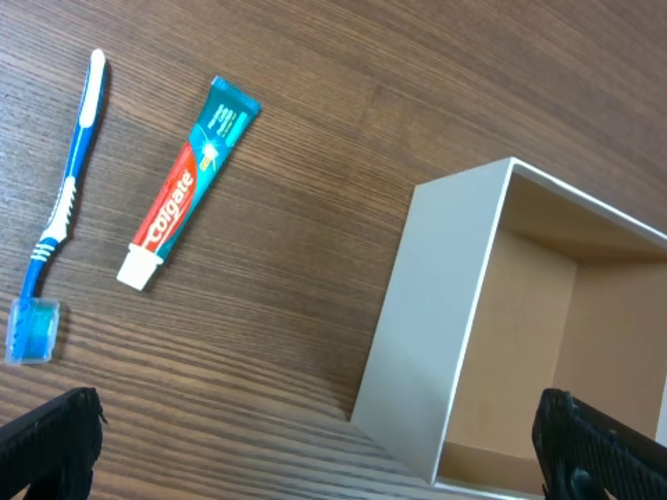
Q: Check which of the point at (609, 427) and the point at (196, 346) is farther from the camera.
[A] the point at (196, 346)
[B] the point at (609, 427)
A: [A]
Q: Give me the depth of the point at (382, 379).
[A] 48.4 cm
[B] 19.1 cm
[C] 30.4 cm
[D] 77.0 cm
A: [C]
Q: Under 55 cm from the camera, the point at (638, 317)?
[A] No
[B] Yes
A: [B]
